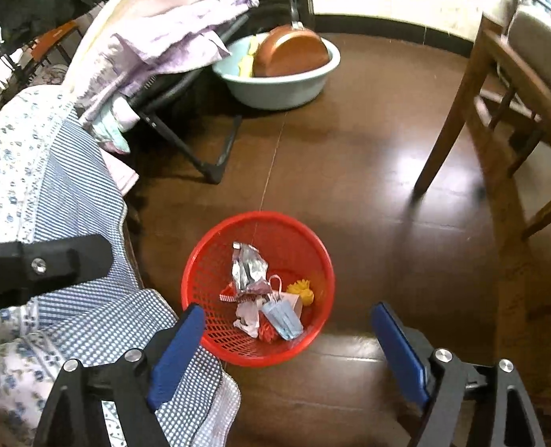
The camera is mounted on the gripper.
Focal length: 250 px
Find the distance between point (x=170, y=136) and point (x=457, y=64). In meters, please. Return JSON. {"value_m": 1.298}
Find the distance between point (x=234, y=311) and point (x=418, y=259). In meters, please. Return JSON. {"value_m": 0.386}
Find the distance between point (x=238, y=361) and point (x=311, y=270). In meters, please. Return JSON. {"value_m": 0.175}
